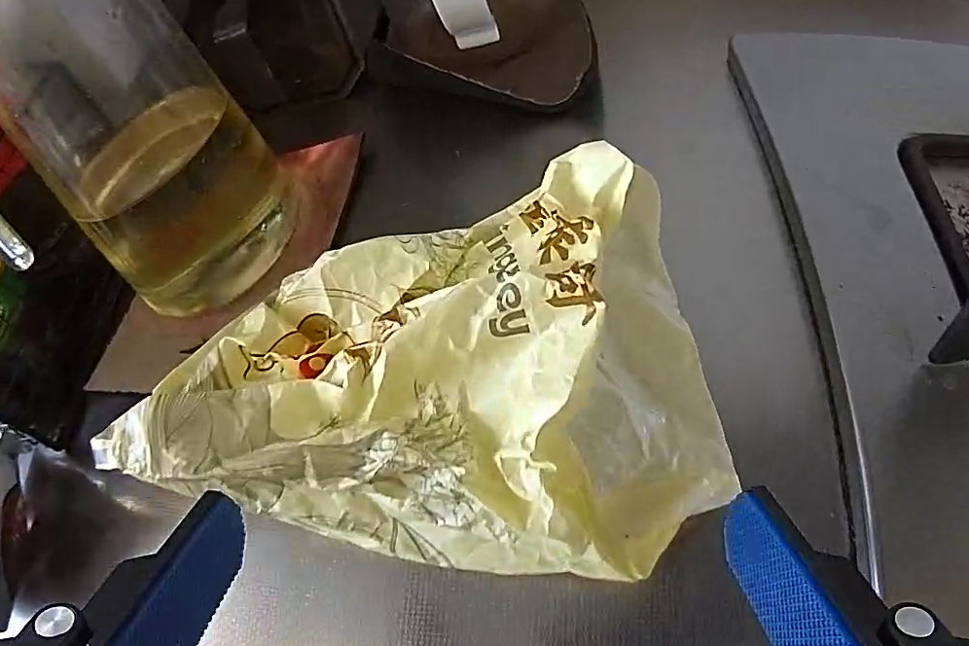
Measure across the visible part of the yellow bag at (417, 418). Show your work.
Real size: about 8.7 cm
Endpoints: (344, 247), (483, 572)
Size in the image = sqrt((483 - 344)^2 + (572 - 247)^2) = 353 px
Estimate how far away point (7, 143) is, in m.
0.176
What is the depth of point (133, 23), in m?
0.138
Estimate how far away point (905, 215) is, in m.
0.162
